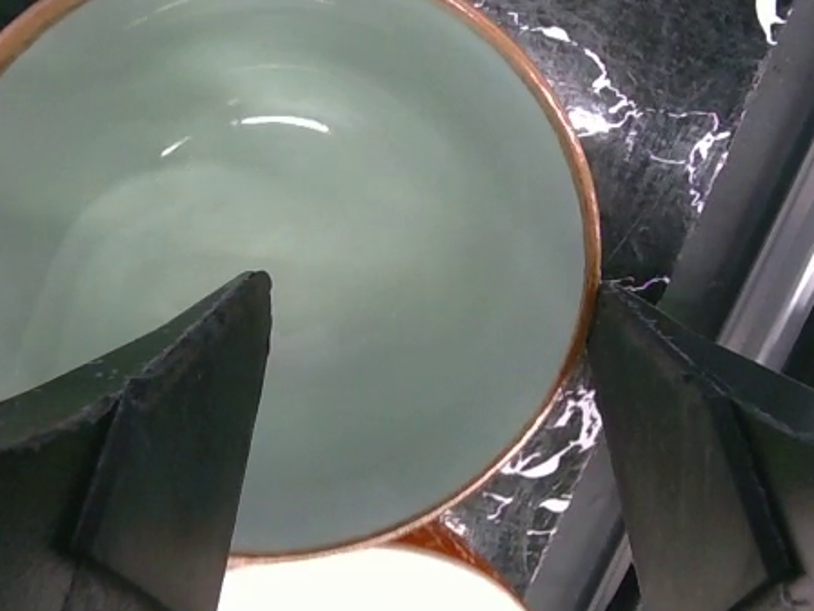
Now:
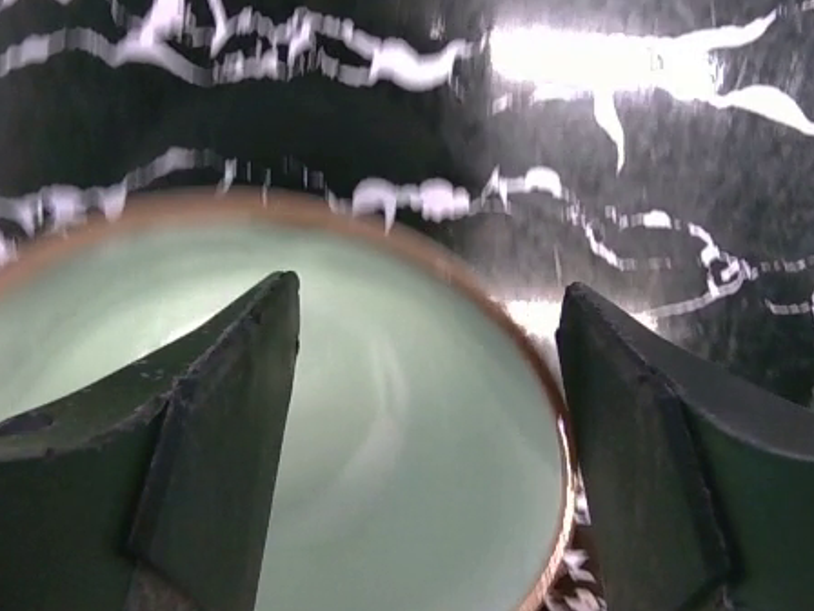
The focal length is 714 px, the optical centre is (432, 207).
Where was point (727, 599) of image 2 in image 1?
on the gripper
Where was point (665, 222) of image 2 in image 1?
[564, 39]
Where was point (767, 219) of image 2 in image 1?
[658, 59]
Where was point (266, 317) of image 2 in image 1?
on the gripper
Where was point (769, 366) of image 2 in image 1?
[641, 219]
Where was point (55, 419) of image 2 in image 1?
on the gripper
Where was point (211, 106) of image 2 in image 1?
out of view
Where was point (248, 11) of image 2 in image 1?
out of view
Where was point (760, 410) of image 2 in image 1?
on the gripper
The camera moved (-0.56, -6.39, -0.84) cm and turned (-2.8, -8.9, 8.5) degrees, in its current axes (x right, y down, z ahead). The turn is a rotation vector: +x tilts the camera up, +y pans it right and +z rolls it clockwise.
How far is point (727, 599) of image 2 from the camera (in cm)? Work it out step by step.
Match in image 1: it moves with the camera, so can't triangulate
Estimated depth ≈ 6.7 cm
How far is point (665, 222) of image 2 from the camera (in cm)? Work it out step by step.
Match in image 1: (564, 39)
Lens distortion: small
With the camera's turn undone = (564, 39) rotated by (2.8, 8.9, -8.5) degrees = (654, -33)
Parallax in y = -33 - 222 = -255 px
Pixels from centre = -33 - 207 = -240 px
Depth = (focal length · move down - pixels from centre · move ahead) / parallax = (714 · (-6.39) - (-240) · (-0.84)) / (-255) = (-4562.46 - 201.6) / (-255) = -4764.06 / (-255) = 18.7 cm
